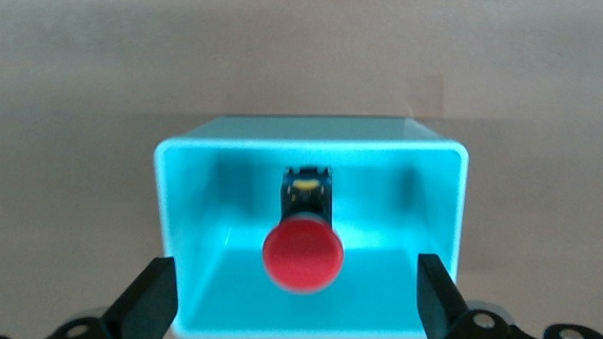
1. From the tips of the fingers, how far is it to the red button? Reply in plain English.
I estimate 1.7cm.
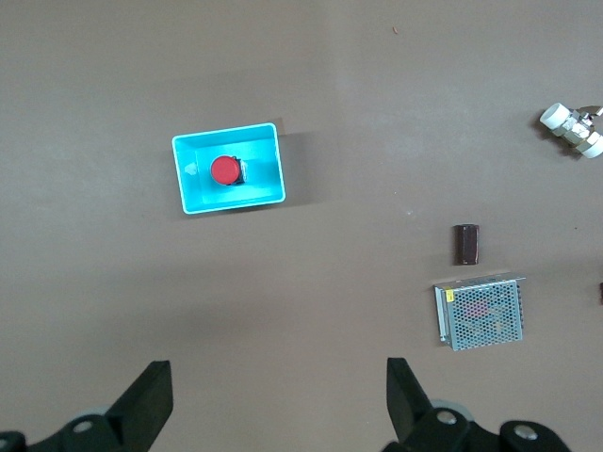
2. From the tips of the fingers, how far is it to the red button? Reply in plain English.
I estimate 36.6cm.
